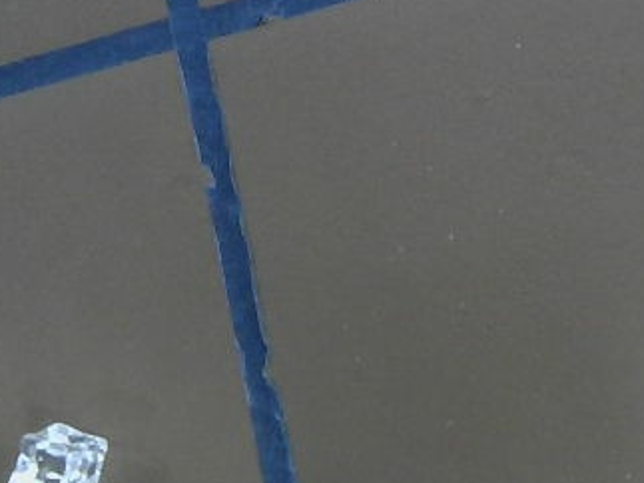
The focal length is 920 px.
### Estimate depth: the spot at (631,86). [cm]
The depth is 24.2 centimeters.

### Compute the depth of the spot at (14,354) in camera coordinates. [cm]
Around 29.4 centimeters.

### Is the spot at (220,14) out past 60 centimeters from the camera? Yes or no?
No.

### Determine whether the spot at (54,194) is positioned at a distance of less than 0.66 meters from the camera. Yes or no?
Yes.

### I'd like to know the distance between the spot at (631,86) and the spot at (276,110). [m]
Close to 0.101 meters.

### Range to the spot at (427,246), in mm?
259 millimeters or so.

